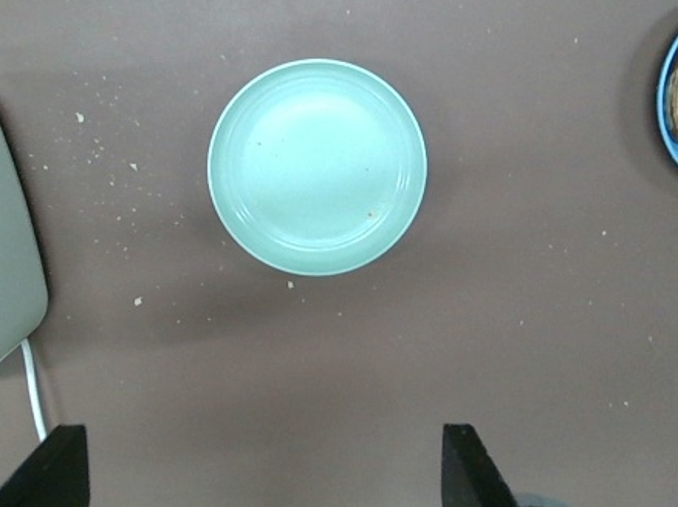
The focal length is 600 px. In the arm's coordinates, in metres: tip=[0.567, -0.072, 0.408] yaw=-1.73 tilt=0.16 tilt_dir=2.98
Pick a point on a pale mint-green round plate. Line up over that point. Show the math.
Pale mint-green round plate: at (316, 156)
Where the gripper would land: (293, 170)
Offset right in the image ≈ 0.021 m
Offset up in the image ≈ 0.013 m
Image right, in the arm's axes = (cos(yaw), sin(yaw)) = (cos(-1.73), sin(-1.73)) = (-0.159, -0.987)
Image up, in the arm's axes = (-sin(yaw), cos(yaw)) = (0.987, -0.159)
Move = offset right × image right + offset up × image up = 0.021 × (-0.159, -0.987) + 0.013 × (0.987, -0.159) = (0.009, -0.023) m
Goal = tip + move = (0.567, -0.072) + (0.009, -0.023) = (0.576, -0.095) m
Distance to move = √(0.009² + (-0.023)²) = 0.025 m
Lined up before moving (within 0.02 m)? 0.025 ≥ 0.02, so no
